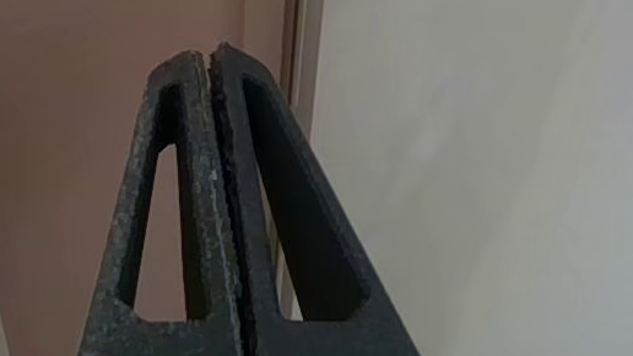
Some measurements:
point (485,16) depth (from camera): 26.5 inches
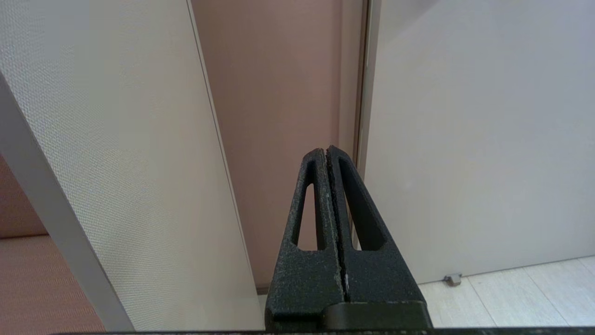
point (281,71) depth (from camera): 23.3 inches
